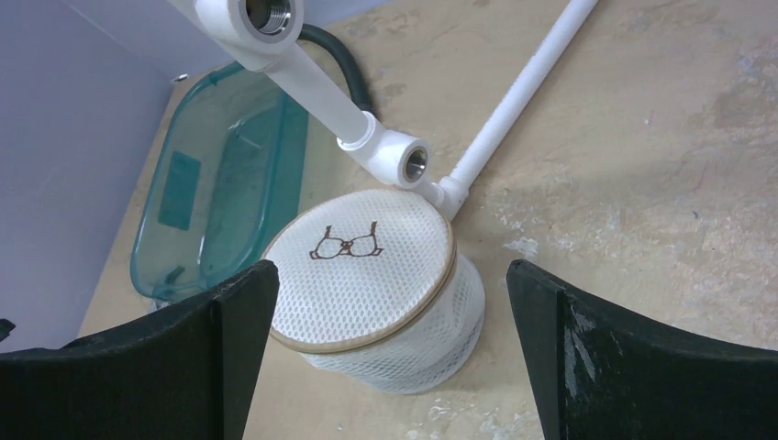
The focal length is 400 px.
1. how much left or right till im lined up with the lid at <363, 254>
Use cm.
Maybe 2.2 centimetres to the left.
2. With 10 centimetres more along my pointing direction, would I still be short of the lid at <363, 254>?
No
